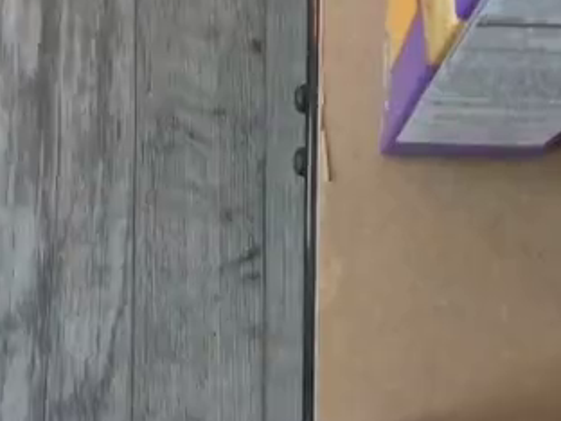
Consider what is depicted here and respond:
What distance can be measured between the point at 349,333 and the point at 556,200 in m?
0.073

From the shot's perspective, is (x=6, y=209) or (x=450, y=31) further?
(x=6, y=209)

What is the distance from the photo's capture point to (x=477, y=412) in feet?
1.034

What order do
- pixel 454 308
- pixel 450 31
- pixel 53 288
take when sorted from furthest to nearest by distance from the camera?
1. pixel 53 288
2. pixel 454 308
3. pixel 450 31

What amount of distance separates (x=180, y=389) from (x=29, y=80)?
0.123 m

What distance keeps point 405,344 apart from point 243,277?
8.8 centimetres

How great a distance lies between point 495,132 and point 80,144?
0.167 metres

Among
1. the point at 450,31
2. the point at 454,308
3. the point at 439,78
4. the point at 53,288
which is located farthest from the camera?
the point at 53,288

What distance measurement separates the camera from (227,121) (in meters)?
0.397

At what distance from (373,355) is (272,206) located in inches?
3.64

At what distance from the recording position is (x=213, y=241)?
391mm

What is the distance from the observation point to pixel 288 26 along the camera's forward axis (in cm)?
40.3

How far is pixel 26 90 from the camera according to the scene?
39.6 cm

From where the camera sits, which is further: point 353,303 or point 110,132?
point 110,132

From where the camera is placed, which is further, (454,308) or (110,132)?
(110,132)

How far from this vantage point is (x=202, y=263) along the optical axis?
39.0 centimetres

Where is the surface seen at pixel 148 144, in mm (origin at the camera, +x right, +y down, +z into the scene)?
(-48, -23, 395)

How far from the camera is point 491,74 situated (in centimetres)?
23.4

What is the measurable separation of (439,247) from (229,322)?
9.7 cm

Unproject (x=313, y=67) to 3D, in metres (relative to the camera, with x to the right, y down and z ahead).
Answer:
(0.010, -0.044, 0.337)

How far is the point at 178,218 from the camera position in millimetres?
392

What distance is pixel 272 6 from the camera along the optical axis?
0.403 metres

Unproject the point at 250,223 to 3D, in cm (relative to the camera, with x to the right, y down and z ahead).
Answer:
(-1.1, 0.5, 39.2)
